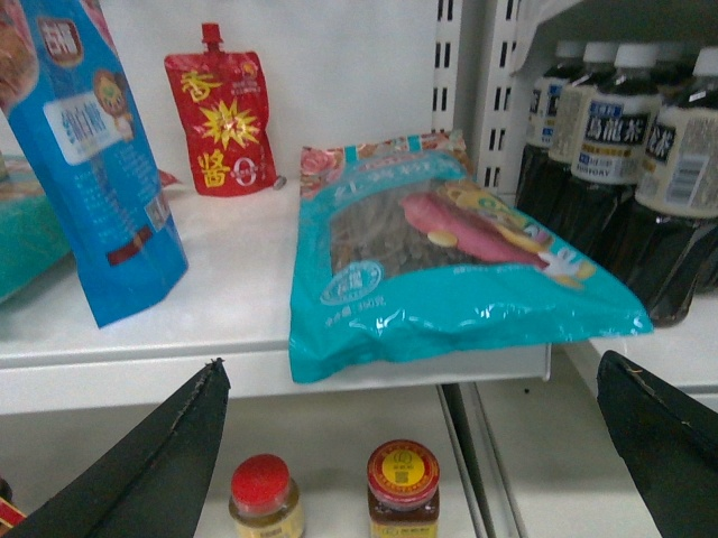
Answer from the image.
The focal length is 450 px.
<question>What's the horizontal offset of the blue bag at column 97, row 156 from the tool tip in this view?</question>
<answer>left 18 cm</answer>
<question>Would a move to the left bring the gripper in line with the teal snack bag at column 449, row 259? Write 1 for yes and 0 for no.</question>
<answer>0</answer>
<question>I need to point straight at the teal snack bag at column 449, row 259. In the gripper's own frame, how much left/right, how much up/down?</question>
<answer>right 4 cm, then down 6 cm</answer>
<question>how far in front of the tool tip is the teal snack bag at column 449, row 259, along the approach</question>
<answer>18 cm</answer>
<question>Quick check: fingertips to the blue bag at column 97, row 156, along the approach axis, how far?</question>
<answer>20 cm</answer>
